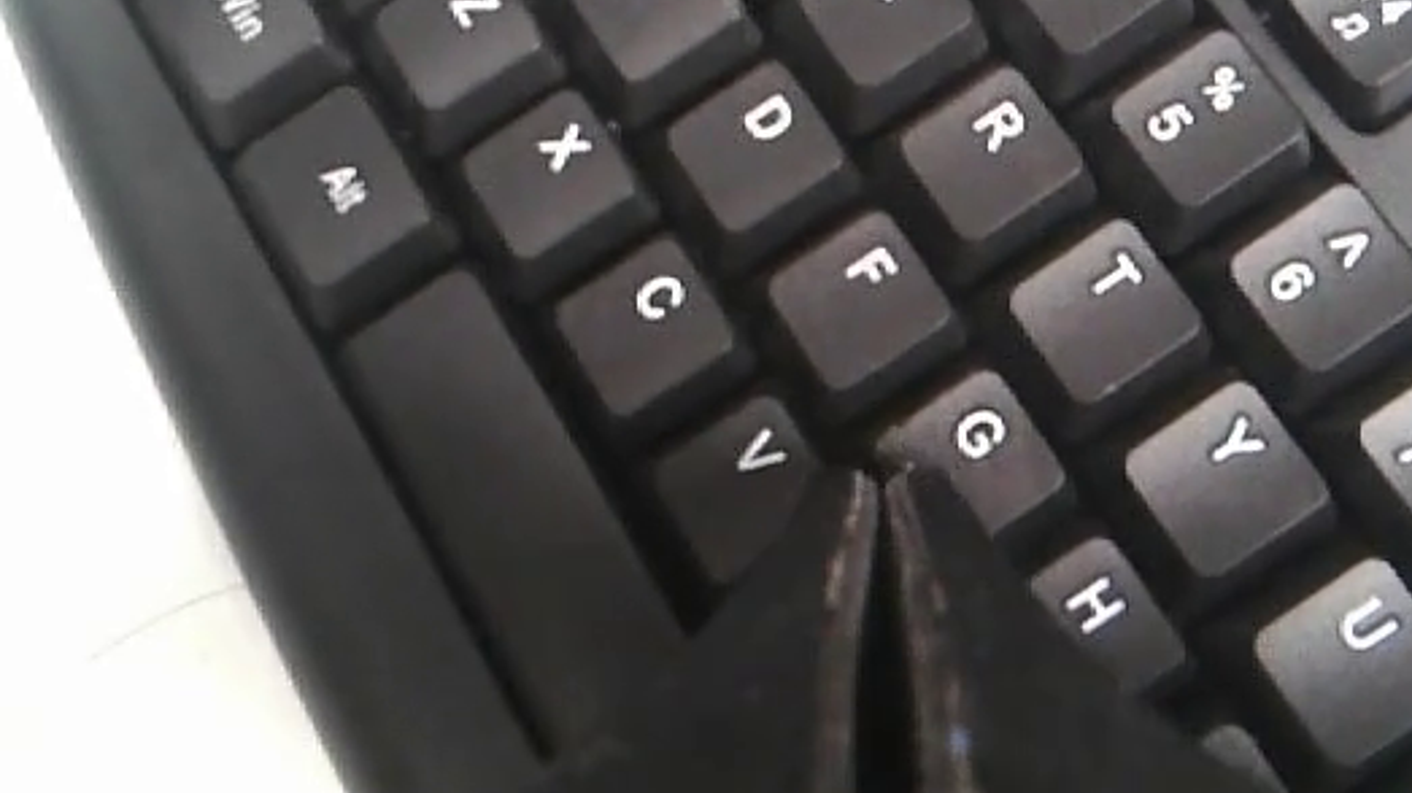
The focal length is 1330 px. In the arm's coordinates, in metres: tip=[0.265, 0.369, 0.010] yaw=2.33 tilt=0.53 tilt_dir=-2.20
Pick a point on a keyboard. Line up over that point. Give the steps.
Keyboard: pixel (614, 101)
Spot straight below the gripper: (882, 632)
Error right in the picture ≈ -0.030 m
Error up in the picture ≈ 0.053 m
Picture right, in the arm's axes = (cos(yaw), sin(yaw)) = (cos(2.33), sin(2.33)) = (-0.688, 0.725)
Picture up, in the arm's axes = (-sin(yaw), cos(yaw)) = (-0.725, -0.688)
Move = error right × picture right + error up × picture up = -0.030 × (-0.688, 0.725) + 0.053 × (-0.725, -0.688) = (-0.018, -0.058) m
New position = tip + move = (0.265, 0.369) + (-0.018, -0.058) = (0.247, 0.311) m
Distance to move = √((-0.018)² + (-0.058)²) = 0.061 m
Lined up already (within 0.02 m)? 0.061 ≥ 0.02, so no
